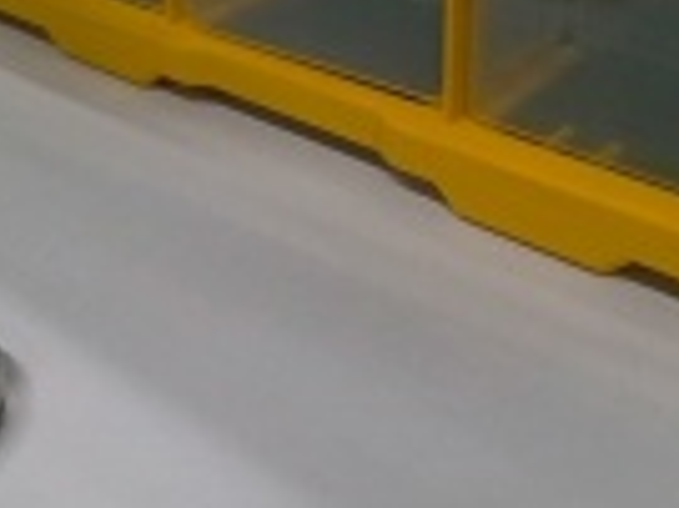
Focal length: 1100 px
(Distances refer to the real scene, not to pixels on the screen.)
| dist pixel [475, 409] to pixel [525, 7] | 0.110 meters |
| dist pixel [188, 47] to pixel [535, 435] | 0.197 meters |
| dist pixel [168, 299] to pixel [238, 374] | 0.038 meters |
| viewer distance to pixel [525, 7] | 0.297 meters |
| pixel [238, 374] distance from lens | 0.278 meters |
